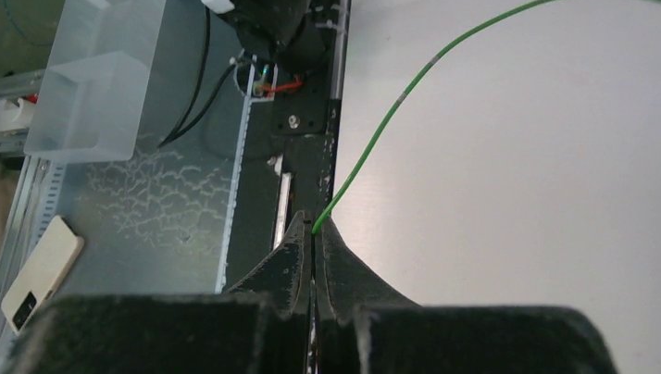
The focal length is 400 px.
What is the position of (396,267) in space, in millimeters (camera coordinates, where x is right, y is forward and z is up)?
(62, 385, -76)

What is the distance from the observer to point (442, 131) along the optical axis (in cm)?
39.7

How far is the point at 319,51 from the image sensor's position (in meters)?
0.45

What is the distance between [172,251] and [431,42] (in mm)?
390

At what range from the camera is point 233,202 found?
47.2 cm

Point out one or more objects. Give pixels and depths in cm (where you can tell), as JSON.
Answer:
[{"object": "thin green cable", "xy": [427, 67]}, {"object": "white table", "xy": [525, 193], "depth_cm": 35.6}]

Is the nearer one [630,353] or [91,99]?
[630,353]

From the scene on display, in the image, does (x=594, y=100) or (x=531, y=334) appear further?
(x=594, y=100)

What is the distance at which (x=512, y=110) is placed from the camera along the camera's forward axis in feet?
1.23

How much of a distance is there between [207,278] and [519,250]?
32.9cm

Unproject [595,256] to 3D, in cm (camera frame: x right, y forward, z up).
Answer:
(21.3, 32.6, -5.6)

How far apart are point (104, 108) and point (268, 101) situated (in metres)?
0.24

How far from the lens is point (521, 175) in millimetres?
361

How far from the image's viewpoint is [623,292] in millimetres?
314

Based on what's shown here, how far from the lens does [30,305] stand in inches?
21.99

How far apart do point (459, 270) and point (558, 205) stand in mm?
101

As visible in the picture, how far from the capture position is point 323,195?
431mm

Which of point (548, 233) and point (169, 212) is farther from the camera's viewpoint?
point (169, 212)
